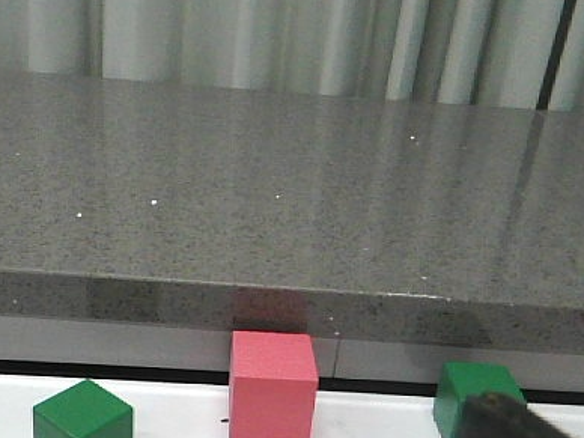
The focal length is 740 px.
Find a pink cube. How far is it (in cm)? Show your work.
Position in the image: (274, 378)
Edges: (231, 386), (315, 391)
Size in pixels = √((315 - 231)² + (391 - 386)²) = 84 px
True size ≈ 5.9 cm
Distance from the camera = focal length · true size / size in pixels = 740 · 5.9 / 84 = 52.0 cm
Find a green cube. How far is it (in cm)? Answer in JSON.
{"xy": [80, 425], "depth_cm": 47.3}
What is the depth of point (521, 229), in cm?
69.4
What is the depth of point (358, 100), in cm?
110.8
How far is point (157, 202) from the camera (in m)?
0.69
